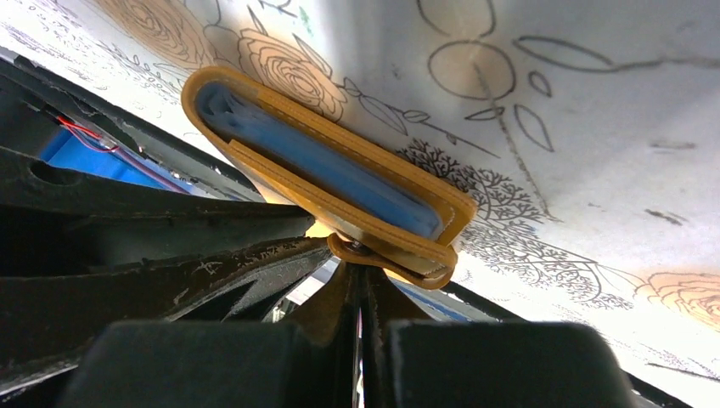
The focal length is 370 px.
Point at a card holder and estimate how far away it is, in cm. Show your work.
Location: (388, 206)
Opposite edges: (183, 108), (455, 253)
Apparent size = √((455 − 183)² + (253 − 108)²) = 308 px
Real size ≈ 7.2 cm
Distance = focal length × real size ÷ apparent size = 370 × 7.2 ÷ 308 = 8.6 cm
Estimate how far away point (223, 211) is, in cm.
11.2
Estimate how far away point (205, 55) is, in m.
0.089
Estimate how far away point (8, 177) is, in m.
0.076
